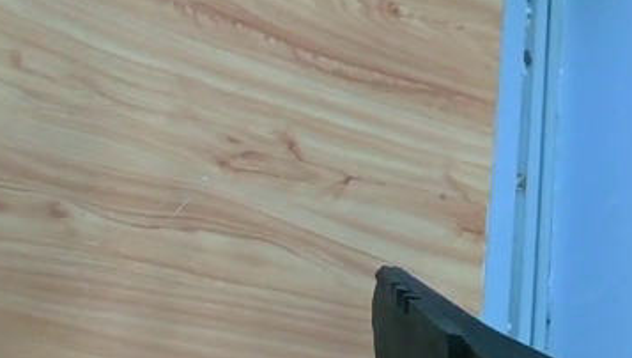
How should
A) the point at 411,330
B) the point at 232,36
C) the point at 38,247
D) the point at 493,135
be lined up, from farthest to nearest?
the point at 493,135 > the point at 232,36 > the point at 38,247 > the point at 411,330

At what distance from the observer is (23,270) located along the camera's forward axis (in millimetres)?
362

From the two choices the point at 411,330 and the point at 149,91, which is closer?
the point at 411,330

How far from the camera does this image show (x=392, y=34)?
500mm

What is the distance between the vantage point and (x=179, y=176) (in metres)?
0.411

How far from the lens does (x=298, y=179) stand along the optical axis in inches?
17.49

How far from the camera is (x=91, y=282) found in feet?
1.233

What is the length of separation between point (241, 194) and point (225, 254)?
0.117 ft

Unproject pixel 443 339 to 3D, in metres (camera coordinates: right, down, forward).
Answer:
(0.017, 0.022, 0.107)

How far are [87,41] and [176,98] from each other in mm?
57

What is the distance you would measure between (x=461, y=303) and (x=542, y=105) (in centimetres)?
18.0

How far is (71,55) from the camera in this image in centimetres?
39.8

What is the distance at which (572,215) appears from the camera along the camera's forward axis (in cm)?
57.0

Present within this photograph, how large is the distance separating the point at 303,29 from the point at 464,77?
0.118 meters

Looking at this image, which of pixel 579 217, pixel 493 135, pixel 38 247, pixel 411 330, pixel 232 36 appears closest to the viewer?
pixel 411 330

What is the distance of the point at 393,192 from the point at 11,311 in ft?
0.767

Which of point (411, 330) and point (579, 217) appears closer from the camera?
point (411, 330)

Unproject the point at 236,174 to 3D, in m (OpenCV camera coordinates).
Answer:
(-0.046, -0.003, 0.427)

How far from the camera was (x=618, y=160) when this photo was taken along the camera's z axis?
548 mm

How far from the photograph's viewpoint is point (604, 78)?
57.8 centimetres

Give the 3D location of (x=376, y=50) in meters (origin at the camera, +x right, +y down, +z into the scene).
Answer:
(0.036, -0.081, 0.492)

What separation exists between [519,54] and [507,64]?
0.020 metres

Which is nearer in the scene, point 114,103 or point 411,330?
point 411,330
